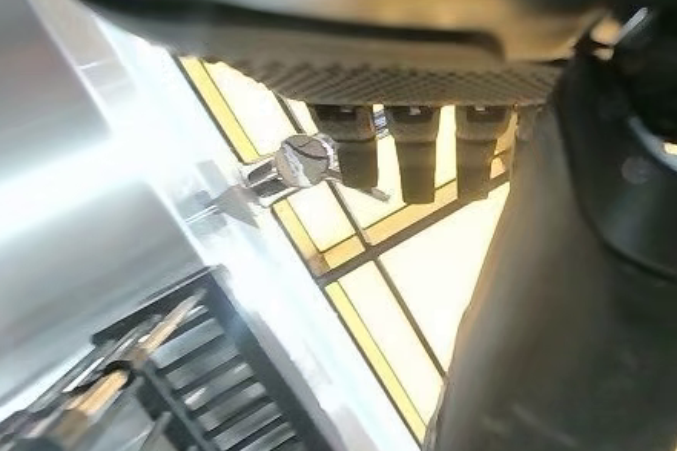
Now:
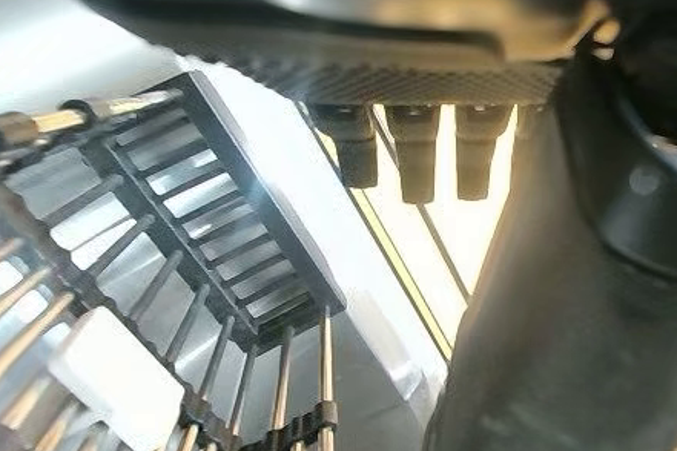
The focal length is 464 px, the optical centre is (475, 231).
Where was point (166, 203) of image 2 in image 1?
[182, 398]
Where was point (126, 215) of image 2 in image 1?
[144, 417]
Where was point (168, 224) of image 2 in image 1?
[183, 421]
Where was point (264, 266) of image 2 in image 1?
out of view
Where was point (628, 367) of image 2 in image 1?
on the gripper
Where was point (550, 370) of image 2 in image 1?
on the gripper
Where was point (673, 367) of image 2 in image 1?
on the gripper
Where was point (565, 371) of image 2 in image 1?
on the gripper
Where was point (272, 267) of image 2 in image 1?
out of view
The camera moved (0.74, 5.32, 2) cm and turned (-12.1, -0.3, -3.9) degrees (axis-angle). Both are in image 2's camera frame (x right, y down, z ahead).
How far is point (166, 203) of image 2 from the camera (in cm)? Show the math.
Match in image 1: (182, 398)
Lens distortion: small
Corrected for the turn = (182, 398) rotated by (12.1, 0.3, 3.9) degrees = (192, 275)
Disparity in y = 275 - 203 = 72 px
Pixels from centre = 275 - 231 = 44 px
Depth = (focal length · move down - pixels from centre · move ahead) / disparity = (464 · 5.32 - 44 · 2) / 72 = (2468.48 - 88) / 72 = 2380.48 / 72 = 33.1 cm
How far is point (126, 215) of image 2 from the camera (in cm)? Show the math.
Match in image 1: (144, 417)
Lens distortion: small
Corrected for the turn = (144, 417) rotated by (12.1, 0.3, 3.9) degrees = (157, 289)
Disparity in y = 289 - 215 = 74 px
Pixels from centre = 289 - 231 = 58 px
Depth = (focal length · move down - pixels from centre · move ahead) / disparity = (464 · 5.32 - 58 · 2) / 74 = (2468.48 - 116) / 74 = 2352.48 / 74 = 31.8 cm
